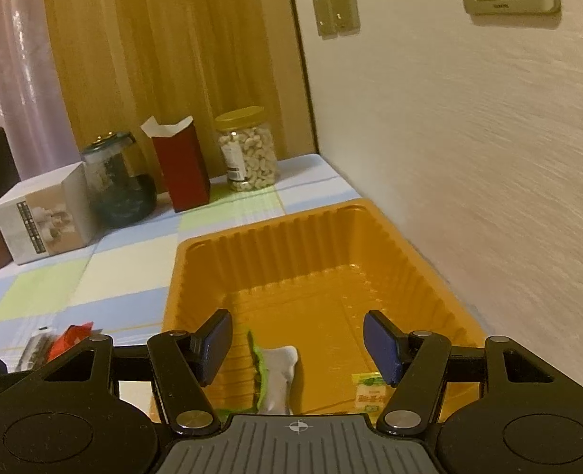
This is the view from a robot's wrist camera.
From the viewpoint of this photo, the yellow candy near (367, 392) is 23.6 cm away.
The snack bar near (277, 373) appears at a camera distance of 26.1 cm.
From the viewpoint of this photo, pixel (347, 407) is 24.2 cm away.
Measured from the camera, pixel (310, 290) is 37.0 cm away.
